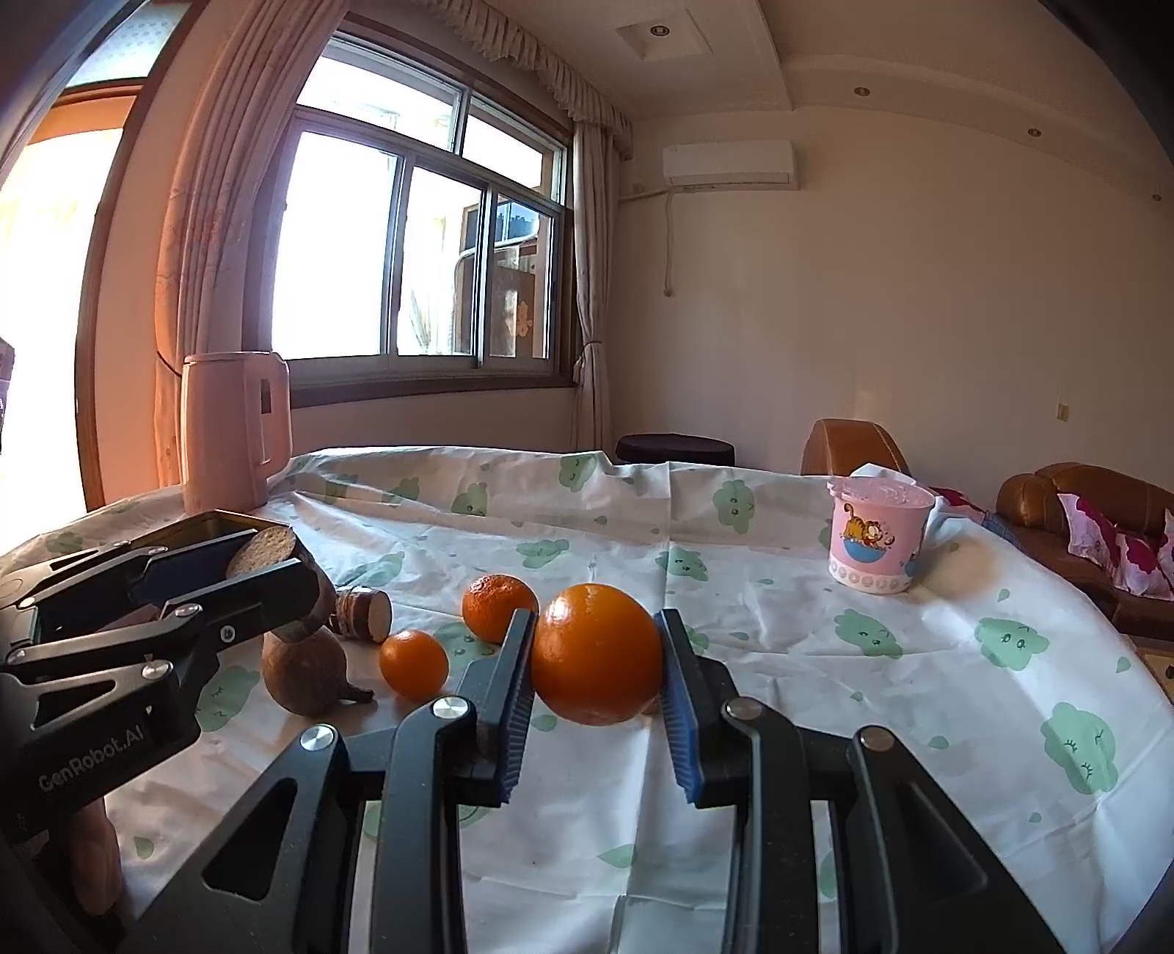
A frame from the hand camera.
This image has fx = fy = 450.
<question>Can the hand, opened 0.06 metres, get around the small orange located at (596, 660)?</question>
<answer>Yes.</answer>
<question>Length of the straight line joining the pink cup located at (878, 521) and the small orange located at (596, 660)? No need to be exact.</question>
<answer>0.32 metres.</answer>
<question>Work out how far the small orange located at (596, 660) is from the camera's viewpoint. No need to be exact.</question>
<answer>0.09 metres.</answer>
